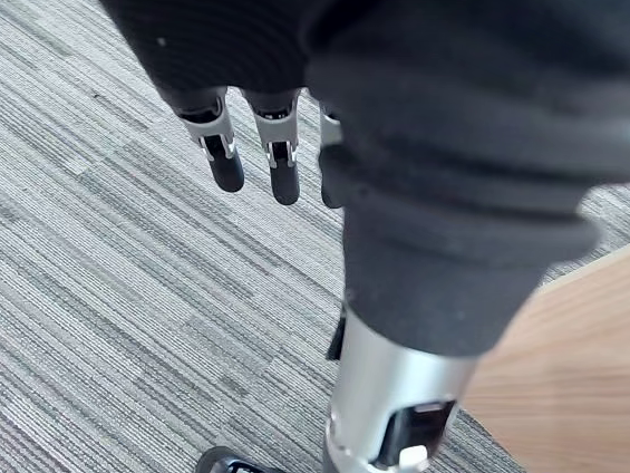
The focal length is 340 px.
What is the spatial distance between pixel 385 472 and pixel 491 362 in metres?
0.403

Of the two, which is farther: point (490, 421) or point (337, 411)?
point (490, 421)

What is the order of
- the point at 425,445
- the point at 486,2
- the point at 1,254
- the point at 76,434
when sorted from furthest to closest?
1. the point at 1,254
2. the point at 76,434
3. the point at 425,445
4. the point at 486,2

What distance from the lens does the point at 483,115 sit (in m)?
0.041

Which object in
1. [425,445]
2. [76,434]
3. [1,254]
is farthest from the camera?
[1,254]

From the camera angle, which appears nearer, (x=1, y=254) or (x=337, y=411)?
(x=337, y=411)

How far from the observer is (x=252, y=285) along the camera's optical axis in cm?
58.9

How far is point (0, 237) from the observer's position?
0.534 meters

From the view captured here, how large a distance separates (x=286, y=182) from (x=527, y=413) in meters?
0.423

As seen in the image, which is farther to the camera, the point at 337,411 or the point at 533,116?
the point at 337,411

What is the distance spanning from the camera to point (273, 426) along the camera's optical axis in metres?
0.487

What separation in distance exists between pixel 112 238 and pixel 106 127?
0.246 metres

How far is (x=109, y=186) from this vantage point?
620mm

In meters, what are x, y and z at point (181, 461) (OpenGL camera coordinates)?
(-0.182, -0.305, -0.444)

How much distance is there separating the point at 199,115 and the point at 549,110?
0.128 meters

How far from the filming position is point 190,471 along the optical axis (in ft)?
1.446

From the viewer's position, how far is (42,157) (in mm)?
618

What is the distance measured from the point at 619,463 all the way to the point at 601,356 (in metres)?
0.163

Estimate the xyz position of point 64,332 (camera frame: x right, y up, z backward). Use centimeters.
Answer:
(-36.2, -14.0, -48.9)

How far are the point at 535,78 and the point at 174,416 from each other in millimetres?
556

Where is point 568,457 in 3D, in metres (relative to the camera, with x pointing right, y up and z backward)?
(0.314, -0.274, -0.391)

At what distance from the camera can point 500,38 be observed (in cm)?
3.8

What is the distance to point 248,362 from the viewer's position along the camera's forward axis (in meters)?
0.525
